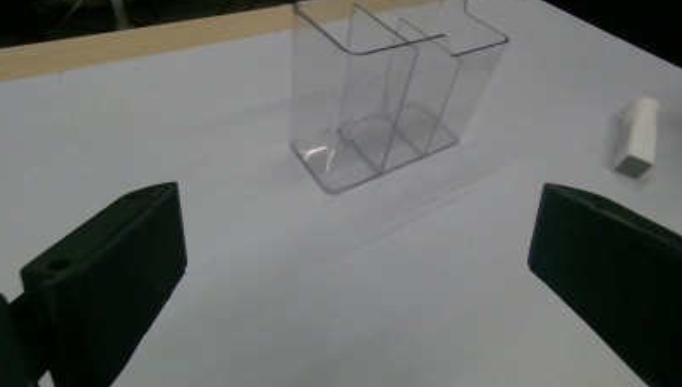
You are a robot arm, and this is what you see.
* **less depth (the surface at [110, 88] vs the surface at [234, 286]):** The surface at [234, 286]
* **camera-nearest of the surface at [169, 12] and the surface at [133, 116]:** The surface at [133, 116]
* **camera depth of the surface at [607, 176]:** 297 millimeters
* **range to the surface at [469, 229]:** 245 millimeters
